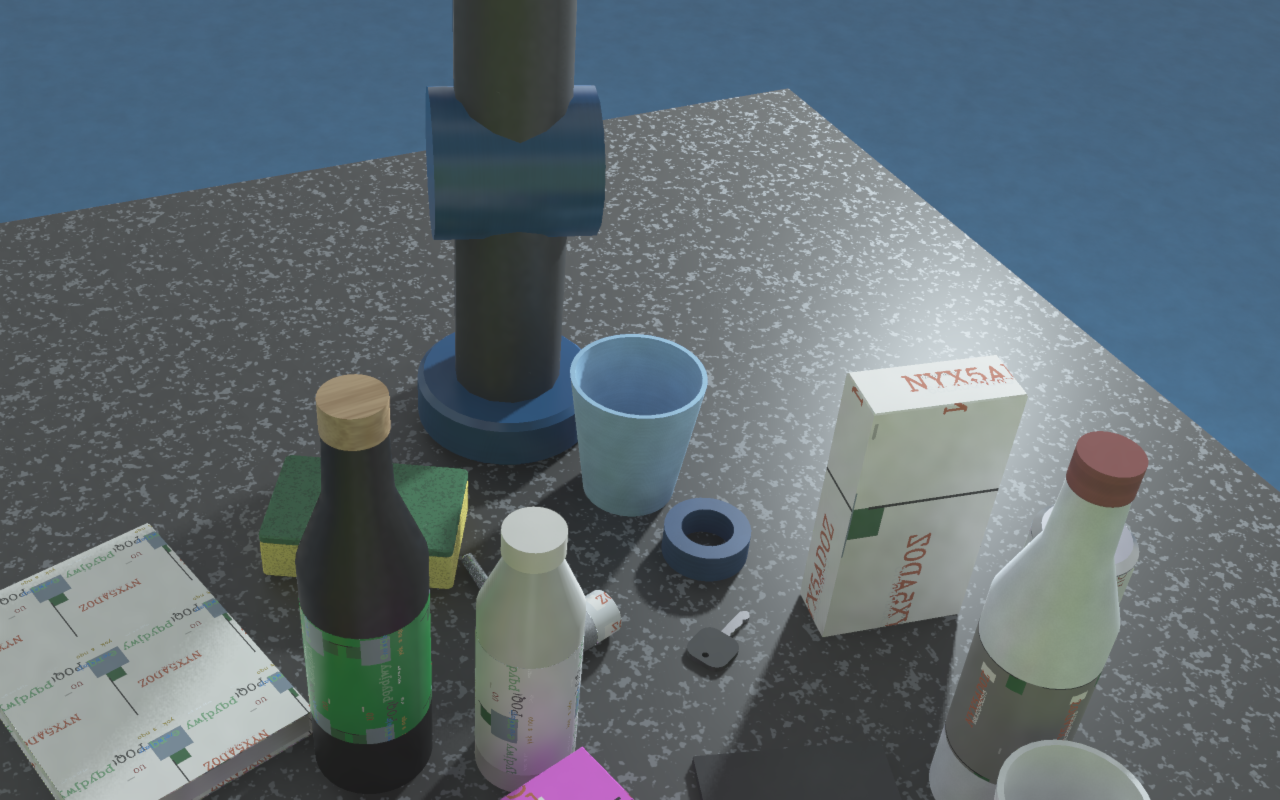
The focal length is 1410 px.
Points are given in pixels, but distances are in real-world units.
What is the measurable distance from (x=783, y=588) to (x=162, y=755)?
358mm

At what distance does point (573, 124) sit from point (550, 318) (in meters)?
0.134

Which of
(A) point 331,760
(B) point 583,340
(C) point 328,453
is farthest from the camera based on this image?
(B) point 583,340

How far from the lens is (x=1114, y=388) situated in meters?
1.025

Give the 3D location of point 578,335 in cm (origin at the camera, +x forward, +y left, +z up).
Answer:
(102.4, 4.5, 4.7)

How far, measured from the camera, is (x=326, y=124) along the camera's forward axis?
2.968 m

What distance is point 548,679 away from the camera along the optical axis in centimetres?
66.3

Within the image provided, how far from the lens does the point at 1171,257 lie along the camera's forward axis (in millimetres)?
2814

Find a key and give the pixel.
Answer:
[716,645]

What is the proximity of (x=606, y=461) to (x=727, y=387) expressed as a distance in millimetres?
170

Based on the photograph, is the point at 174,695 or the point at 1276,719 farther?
the point at 1276,719

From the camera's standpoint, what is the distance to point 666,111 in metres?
1.309

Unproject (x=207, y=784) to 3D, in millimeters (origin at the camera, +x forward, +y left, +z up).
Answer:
(698, 214, -190)

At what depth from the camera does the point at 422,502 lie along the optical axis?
2.716 ft

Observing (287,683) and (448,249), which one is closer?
(287,683)

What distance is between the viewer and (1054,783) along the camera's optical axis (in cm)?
66.5

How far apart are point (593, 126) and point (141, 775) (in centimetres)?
41.5

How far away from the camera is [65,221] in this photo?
1.088m
